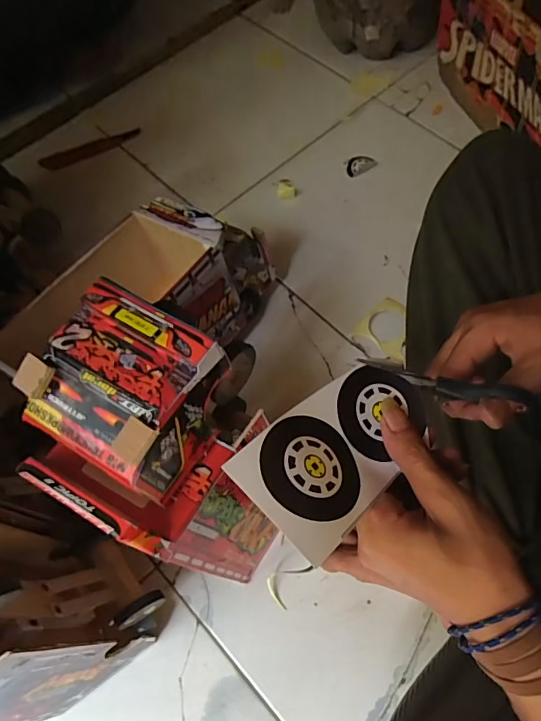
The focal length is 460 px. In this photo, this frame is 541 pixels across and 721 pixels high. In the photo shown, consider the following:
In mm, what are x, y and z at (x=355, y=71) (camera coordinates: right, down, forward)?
(179, -523, 976)

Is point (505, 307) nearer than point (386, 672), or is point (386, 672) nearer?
point (505, 307)

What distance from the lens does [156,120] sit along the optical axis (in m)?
0.963

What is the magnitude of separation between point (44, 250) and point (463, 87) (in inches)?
28.64

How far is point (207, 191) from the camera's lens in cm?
89.4

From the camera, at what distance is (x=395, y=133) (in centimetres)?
87.5

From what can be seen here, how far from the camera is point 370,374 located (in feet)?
0.890

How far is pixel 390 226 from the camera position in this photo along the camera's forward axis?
0.773m

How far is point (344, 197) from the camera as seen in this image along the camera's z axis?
823mm

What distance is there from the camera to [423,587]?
211mm

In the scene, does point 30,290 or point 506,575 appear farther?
point 30,290

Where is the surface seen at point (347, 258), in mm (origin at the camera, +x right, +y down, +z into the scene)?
(131, -148, 755)

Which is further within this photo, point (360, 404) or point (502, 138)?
point (502, 138)

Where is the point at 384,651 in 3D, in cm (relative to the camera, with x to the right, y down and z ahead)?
(13.1, 33.6, 45.3)

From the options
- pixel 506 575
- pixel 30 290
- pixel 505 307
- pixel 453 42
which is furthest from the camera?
pixel 453 42

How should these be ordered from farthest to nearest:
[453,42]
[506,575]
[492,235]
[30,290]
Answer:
[453,42] > [30,290] > [492,235] > [506,575]

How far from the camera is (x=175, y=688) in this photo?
0.480m

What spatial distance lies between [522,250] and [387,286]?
0.949 ft

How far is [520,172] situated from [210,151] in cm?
58.6

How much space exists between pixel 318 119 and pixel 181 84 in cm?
25.8

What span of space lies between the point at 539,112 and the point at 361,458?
2.323 ft

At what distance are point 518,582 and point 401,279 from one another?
22.46 inches

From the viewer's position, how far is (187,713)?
46.3 cm
